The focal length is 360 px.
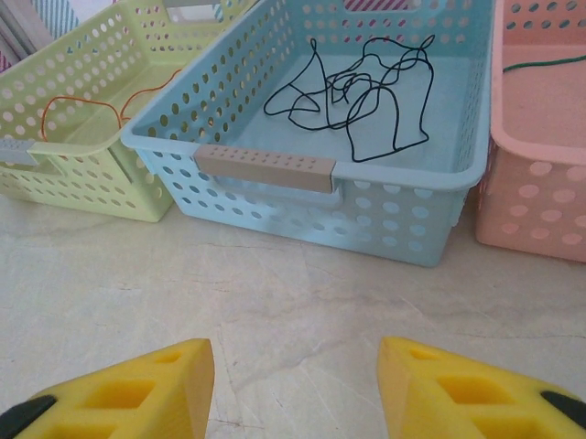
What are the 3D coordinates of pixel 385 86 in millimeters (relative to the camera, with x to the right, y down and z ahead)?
(96, -134, 356)

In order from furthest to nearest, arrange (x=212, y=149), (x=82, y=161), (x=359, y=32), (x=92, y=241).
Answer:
(x=359, y=32), (x=92, y=241), (x=82, y=161), (x=212, y=149)

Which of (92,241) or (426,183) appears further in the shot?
(92,241)

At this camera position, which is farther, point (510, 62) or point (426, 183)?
point (510, 62)

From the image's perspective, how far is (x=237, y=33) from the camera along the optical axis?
31.8cm

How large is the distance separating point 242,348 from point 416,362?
0.15 metres

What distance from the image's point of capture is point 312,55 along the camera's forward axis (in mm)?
425

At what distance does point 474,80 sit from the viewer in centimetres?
25.6

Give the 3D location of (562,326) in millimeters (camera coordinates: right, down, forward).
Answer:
(142, 55, 184)

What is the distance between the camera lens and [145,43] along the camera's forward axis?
0.48 meters

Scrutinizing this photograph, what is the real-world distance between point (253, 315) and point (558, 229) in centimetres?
17.4

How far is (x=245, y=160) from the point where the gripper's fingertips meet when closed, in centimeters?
11.6

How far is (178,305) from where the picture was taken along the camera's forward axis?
0.23 meters

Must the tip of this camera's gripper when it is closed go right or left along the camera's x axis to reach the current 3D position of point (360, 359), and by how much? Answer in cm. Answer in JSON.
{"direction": "right", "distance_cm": 3.7}

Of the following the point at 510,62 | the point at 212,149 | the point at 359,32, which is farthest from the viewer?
the point at 359,32

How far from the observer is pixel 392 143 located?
298mm

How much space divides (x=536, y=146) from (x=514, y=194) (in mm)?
30

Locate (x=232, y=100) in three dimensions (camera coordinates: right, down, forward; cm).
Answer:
(-5.1, -10.9, 32.4)

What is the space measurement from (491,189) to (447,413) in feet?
0.51

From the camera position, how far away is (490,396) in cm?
6.7

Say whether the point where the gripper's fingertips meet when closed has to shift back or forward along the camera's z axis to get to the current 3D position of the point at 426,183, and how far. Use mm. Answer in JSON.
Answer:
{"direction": "forward", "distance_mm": 62}

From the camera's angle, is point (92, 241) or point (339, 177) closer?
point (339, 177)

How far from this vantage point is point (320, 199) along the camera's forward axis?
0.646 feet

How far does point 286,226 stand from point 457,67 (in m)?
0.26

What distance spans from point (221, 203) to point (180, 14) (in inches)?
12.61

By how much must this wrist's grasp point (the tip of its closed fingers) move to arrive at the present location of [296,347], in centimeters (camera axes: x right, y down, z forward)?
(0.3, 3.6, 10.9)

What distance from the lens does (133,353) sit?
217 millimetres
